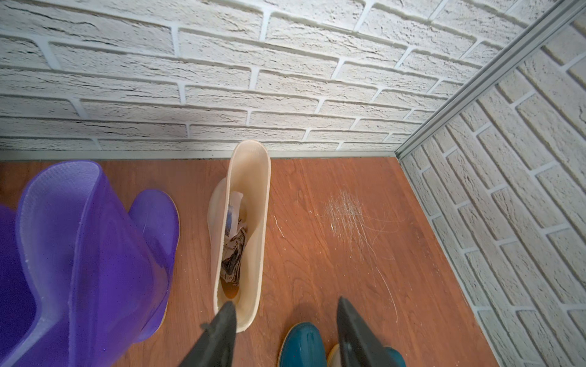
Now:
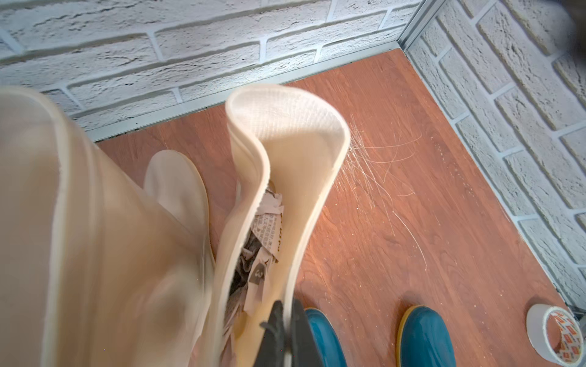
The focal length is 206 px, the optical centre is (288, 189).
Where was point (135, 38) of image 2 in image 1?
[241, 112]
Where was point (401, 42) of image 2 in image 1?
[397, 153]
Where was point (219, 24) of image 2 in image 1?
[288, 116]
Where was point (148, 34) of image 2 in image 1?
[249, 112]
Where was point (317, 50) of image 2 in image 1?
[339, 143]
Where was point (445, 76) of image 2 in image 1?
[426, 183]
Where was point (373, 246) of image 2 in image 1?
[357, 289]
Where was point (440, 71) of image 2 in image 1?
[423, 179]
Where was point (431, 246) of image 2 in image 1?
[403, 304]
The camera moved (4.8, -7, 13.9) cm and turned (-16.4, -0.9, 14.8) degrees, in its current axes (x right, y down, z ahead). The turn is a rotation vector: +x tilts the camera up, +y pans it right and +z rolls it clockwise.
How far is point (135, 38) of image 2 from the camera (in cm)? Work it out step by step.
In image 1: (241, 112)
Lens distortion: small, but non-square pixels can throw off triangulation
Depth ≈ 27.5 cm
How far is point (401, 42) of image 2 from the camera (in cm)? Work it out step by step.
In image 1: (397, 153)
Lens distortion: small, but non-square pixels can throw off triangulation
Depth ≈ 54.6 cm
